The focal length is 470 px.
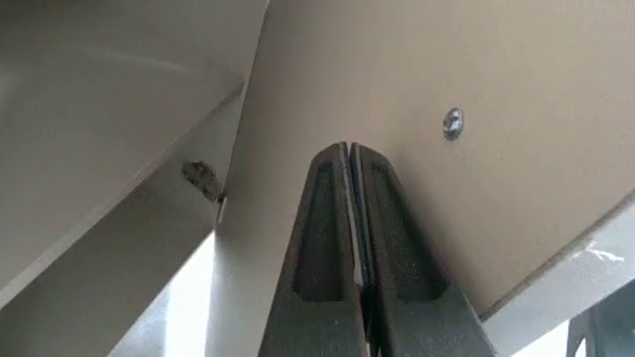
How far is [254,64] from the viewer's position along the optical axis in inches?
19.31

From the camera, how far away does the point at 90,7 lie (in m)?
0.493

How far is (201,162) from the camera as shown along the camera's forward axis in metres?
0.625

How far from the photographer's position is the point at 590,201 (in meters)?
0.082

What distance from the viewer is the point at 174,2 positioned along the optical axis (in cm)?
47.6

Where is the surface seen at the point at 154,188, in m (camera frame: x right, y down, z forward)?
(-0.240, 0.015, 0.682)

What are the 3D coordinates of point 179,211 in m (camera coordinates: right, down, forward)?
(-0.204, 0.049, 0.688)

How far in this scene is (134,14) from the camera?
1.642ft

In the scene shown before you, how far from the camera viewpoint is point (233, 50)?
0.492m

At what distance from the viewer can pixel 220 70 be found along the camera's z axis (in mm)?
504

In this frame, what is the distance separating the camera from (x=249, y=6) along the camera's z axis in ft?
1.489

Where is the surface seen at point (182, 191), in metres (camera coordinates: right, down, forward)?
(-0.195, 0.019, 0.670)
